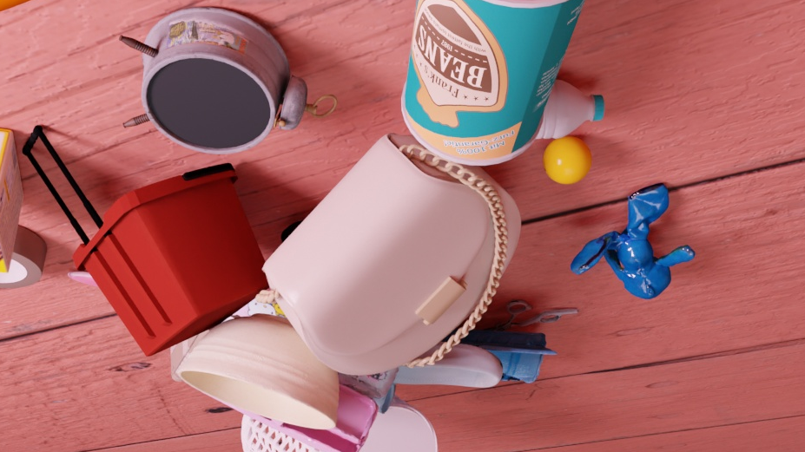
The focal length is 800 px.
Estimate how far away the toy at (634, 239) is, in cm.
80.5
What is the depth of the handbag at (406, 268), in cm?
68.7
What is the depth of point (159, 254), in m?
0.627
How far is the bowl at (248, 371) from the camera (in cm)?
73.8
